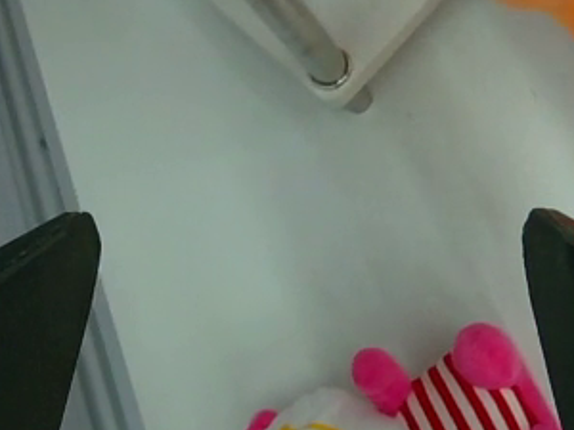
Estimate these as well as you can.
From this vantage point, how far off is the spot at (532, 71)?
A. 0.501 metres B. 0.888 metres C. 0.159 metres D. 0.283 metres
A
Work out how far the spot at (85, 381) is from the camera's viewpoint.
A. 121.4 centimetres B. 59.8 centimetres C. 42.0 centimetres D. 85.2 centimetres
B
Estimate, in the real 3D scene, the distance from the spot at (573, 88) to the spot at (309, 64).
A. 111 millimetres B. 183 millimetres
B
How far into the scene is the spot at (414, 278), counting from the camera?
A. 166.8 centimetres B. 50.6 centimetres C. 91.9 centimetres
B
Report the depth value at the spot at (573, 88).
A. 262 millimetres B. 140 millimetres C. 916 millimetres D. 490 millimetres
D
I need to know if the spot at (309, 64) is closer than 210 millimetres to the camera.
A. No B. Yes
A
